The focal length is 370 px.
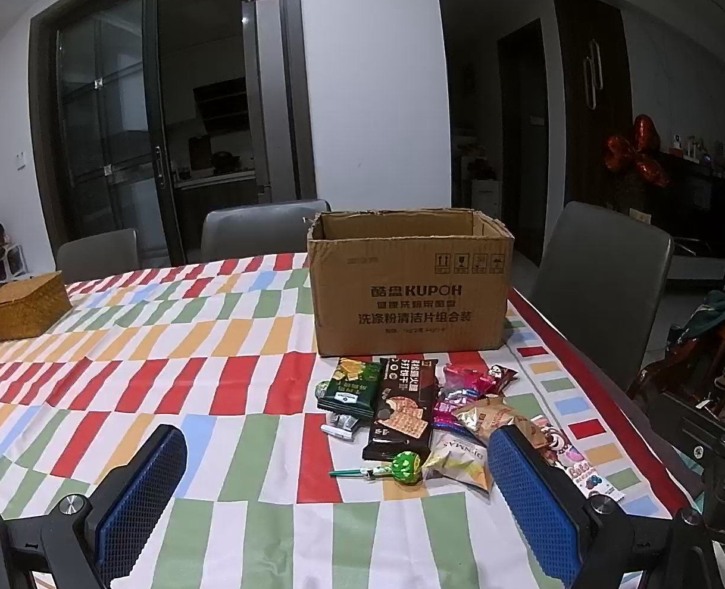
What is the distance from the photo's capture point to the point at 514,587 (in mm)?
171

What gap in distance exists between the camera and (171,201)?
1.59 metres

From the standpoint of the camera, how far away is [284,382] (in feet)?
1.31

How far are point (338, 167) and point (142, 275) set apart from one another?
0.96m

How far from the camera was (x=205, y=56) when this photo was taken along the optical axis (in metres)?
2.88

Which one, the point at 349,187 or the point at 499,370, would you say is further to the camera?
the point at 349,187

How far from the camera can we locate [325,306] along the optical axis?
41.2 cm

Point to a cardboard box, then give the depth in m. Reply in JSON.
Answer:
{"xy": [408, 284], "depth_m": 0.401}

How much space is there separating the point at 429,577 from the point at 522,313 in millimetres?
429

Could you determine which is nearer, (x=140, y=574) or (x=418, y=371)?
(x=140, y=574)

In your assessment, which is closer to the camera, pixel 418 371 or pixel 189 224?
pixel 418 371

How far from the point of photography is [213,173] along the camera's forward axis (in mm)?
3488

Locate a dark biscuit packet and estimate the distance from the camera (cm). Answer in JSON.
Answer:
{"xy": [404, 410], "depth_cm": 32.1}

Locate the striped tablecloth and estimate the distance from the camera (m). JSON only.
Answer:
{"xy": [162, 371], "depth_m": 0.423}

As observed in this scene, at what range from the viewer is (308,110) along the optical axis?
54.69 inches

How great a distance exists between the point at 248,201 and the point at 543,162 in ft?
8.90

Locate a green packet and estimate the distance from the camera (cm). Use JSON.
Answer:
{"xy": [349, 385], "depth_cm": 34.5}

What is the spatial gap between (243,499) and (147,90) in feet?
6.03

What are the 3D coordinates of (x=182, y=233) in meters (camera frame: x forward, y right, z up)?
(1.703, -0.915, 0.326)

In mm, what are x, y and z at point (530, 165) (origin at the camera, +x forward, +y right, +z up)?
(2876, 1499, 1157)

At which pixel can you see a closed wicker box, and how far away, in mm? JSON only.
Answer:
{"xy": [22, 305], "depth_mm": 502}

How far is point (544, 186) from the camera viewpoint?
2.65 metres

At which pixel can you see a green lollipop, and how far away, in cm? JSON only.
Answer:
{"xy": [404, 465], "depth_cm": 26.3}
